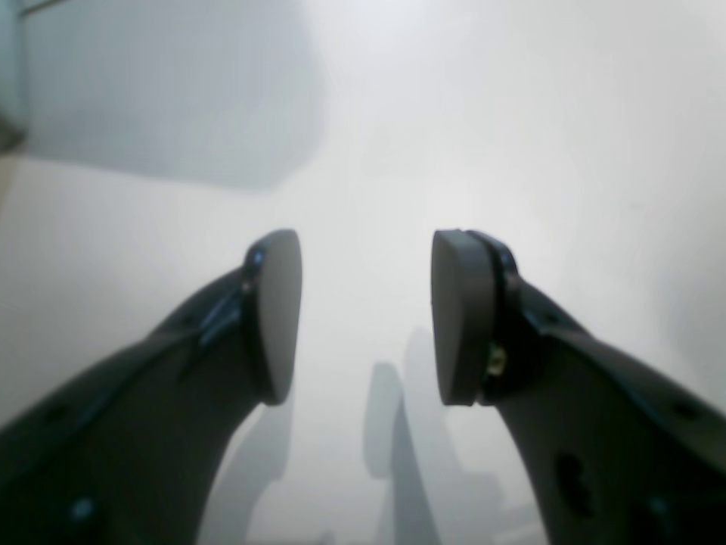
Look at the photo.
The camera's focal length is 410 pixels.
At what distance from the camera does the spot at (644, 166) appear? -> 0.195 m
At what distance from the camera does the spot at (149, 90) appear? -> 0.252 m
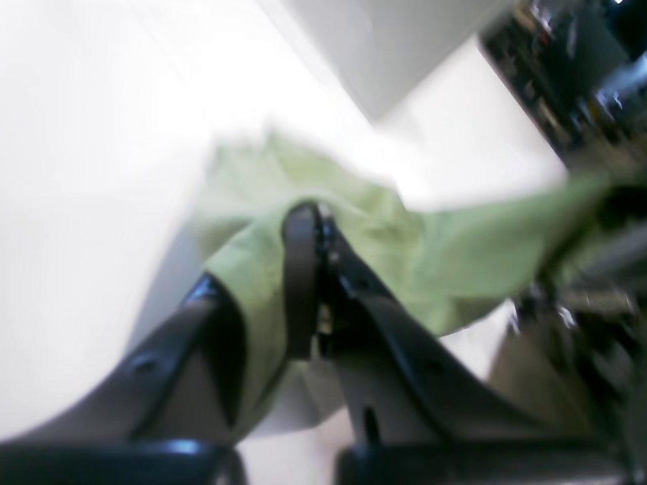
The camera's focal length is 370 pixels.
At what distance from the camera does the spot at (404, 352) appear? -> 0.066 m
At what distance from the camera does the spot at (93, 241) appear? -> 0.276 m
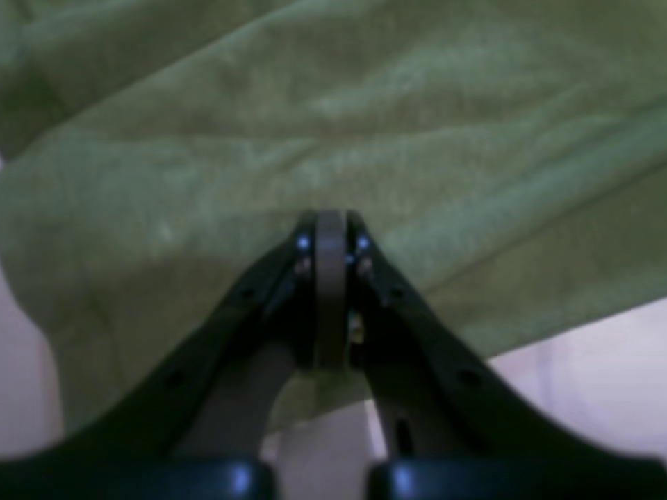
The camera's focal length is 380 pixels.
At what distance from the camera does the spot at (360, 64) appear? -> 0.138 m
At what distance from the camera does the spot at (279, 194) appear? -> 0.140 m
